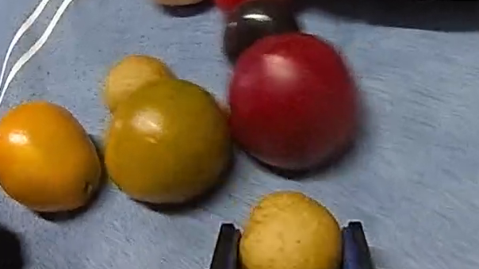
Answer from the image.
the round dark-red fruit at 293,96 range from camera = 13.7 cm.
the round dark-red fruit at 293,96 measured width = 3.9 cm.
